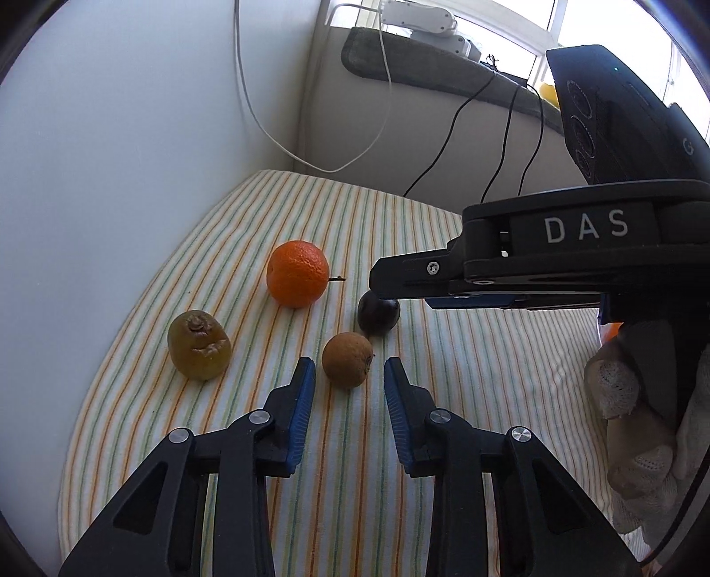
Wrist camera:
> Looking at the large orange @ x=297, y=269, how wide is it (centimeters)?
About 3.4 centimeters.
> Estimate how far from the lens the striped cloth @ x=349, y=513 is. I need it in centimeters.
About 9.0 centimeters.
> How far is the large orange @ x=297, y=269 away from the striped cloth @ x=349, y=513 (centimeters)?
About 12.2 centimeters.
